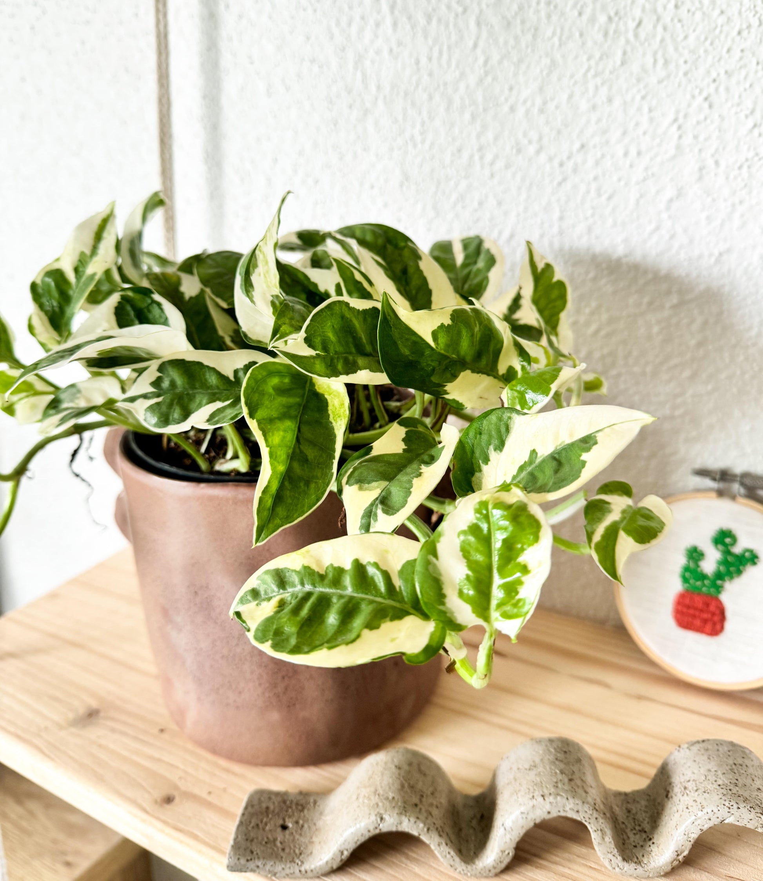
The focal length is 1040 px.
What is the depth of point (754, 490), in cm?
57.5
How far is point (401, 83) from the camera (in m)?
0.594
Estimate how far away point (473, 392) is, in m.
0.424
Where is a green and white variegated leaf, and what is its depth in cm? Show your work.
Location: (340, 604)
Edge pixels: (233, 605), (419, 604)
Apparent size = sqrt((419 - 233)**2 + (605 - 604)**2) = 186 px
Real size ~ 6.9 cm
Depth = focal length * real size / apparent size = 1040 * 6.9 / 186 = 38.6 cm
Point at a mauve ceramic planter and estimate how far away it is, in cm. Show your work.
Location: (222, 650)
Edge pixels: (106, 444), (346, 756)
Apparent size = sqrt((346 - 106)**2 + (756 - 444)**2) = 394 px
Real size ~ 19.0 cm
Depth = focal length * real size / apparent size = 1040 * 19.0 / 394 = 50.2 cm
